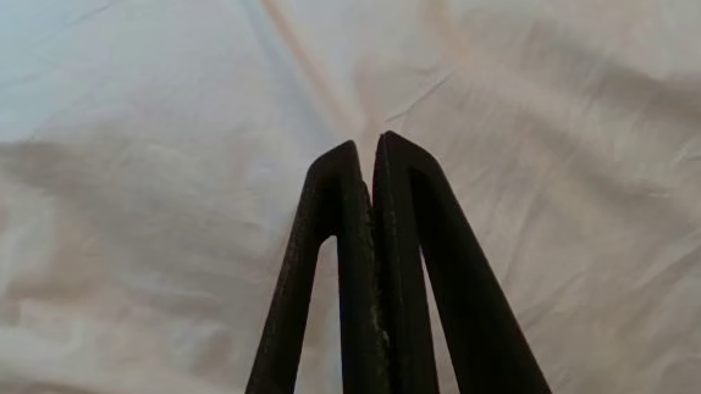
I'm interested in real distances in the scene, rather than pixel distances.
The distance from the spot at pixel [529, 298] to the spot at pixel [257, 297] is 119mm.
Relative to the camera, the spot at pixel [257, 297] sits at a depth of 356mm.
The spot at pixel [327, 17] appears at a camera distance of 360mm.
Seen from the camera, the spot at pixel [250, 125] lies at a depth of 348mm.
